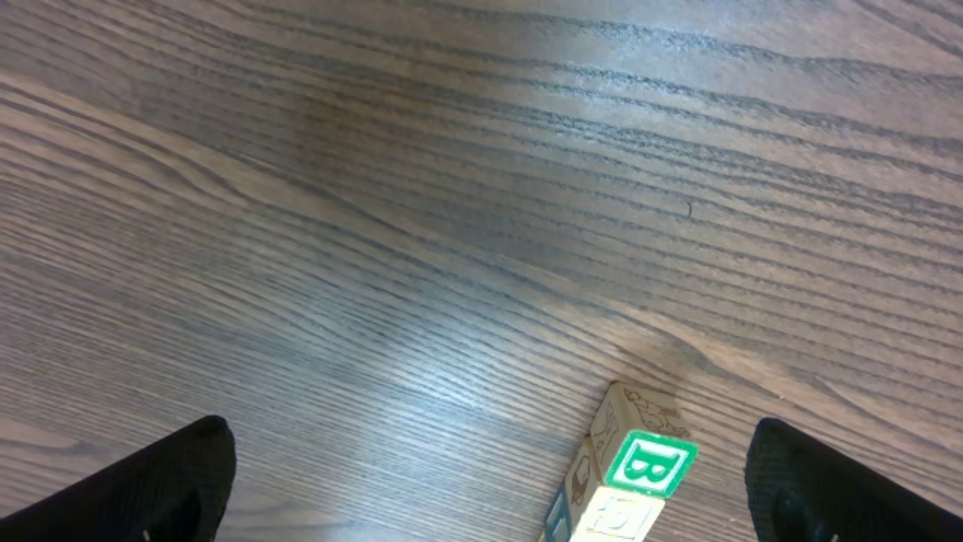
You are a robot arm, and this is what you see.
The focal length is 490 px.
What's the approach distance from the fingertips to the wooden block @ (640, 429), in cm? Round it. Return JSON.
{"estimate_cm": 7}

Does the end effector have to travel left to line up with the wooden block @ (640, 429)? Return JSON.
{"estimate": false}

